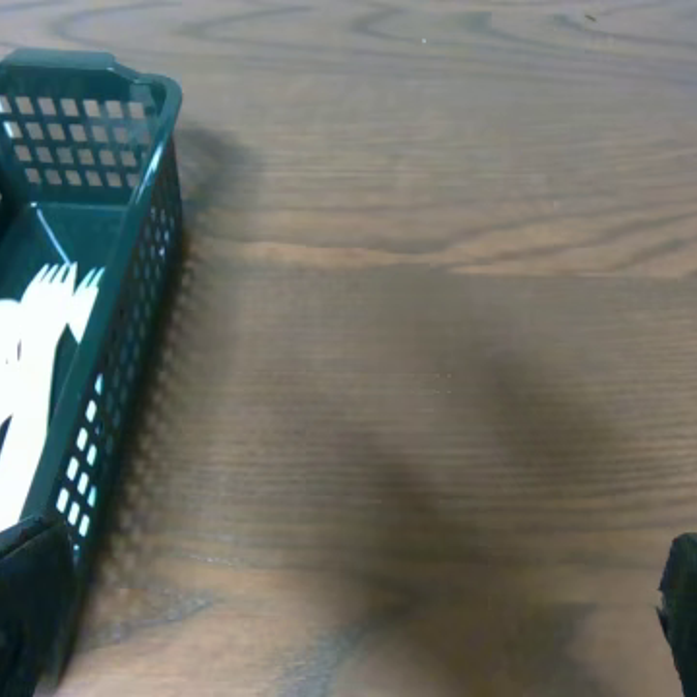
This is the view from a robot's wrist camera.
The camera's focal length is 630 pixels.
Operator: How far past the fingertips, in the pointing direction, is the black basket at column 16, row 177? Report lengths in inches. Leave out the unit.
Robot: 11.6
Operator: Tell me the sideways distance I'd have to cover to line up with the black basket. Report lengths in inches.
Robot: 8.0 to the left
